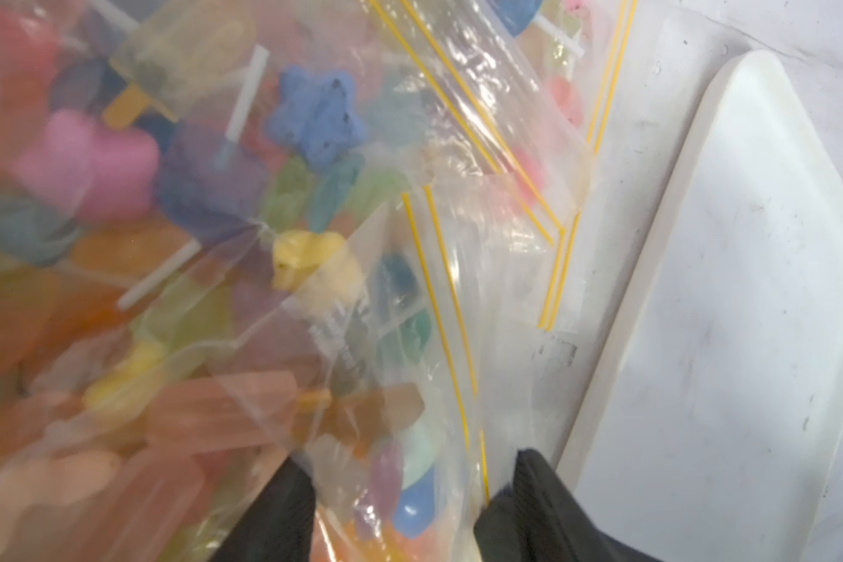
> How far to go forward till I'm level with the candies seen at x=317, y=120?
3.5 cm.
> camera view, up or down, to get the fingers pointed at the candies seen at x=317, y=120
Up.
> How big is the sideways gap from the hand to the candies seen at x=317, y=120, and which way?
Left: 2.5 cm.
